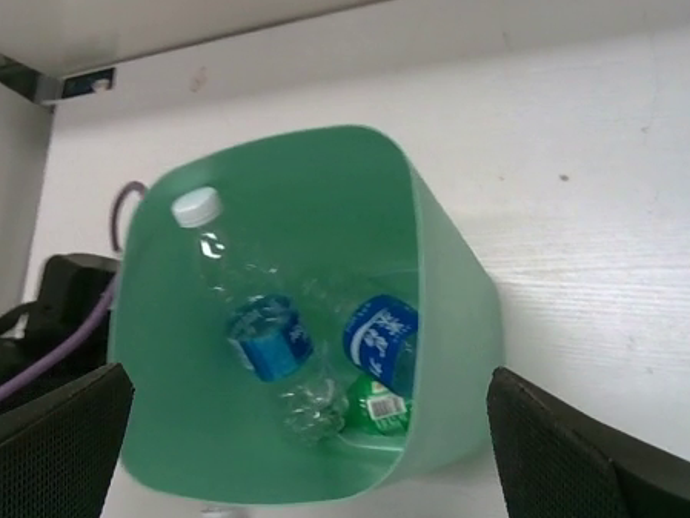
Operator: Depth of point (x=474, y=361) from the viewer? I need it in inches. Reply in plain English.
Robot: The distance between the lens and point (x=474, y=361) is 15.6in.
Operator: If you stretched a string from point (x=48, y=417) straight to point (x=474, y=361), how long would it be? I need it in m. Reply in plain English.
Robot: The real-world distance between point (x=48, y=417) and point (x=474, y=361) is approximately 0.324m.
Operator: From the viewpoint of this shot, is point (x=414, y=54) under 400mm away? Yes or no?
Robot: No
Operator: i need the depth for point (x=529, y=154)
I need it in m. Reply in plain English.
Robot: Relative to the camera, point (x=529, y=154) sits at a depth of 0.558m.
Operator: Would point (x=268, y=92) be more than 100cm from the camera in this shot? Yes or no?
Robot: No
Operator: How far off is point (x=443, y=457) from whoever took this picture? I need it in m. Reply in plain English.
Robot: In camera coordinates, point (x=443, y=457) has a depth of 0.349m.
